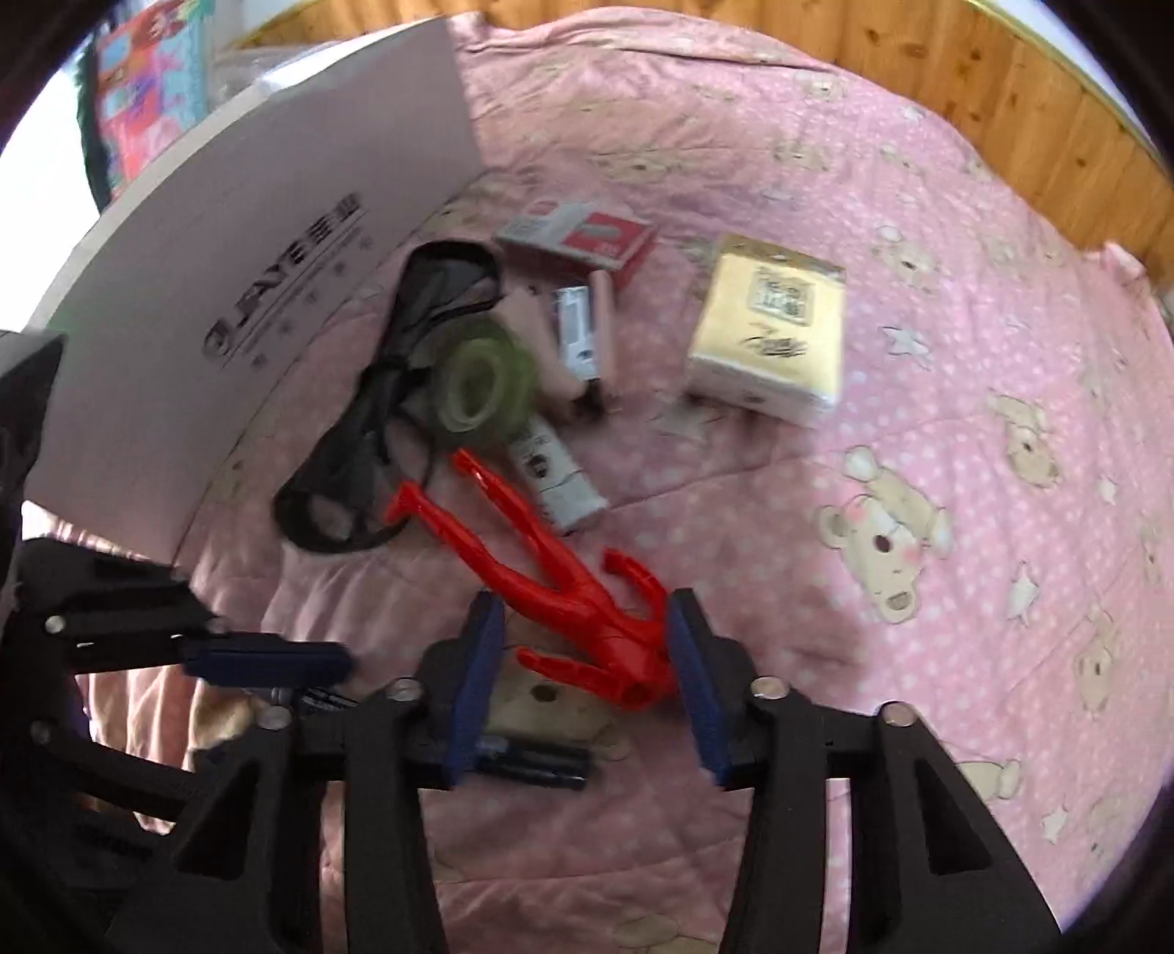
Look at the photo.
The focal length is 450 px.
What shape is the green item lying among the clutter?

It is round and ring-shaped, like a roll of tape.

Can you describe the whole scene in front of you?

I'm looking down at a pink bedspread printed with bears and stars, with a wooden panel behind it and a large white box on the left. Several small items are scattered on it, including a red human-shaped figure, a green roll, a black strap-like item, a yellow pack and a few small boxes. The dark fingers of my gripper are at the bottom, and part of another black gripper or arm shows on the left.

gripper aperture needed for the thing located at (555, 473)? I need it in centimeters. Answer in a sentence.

A grasp on the thing located at (555, 473) requires a jaw opening of about 1.7 cm.

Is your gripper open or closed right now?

My gripper is open, with a clear gap between its two fingers.

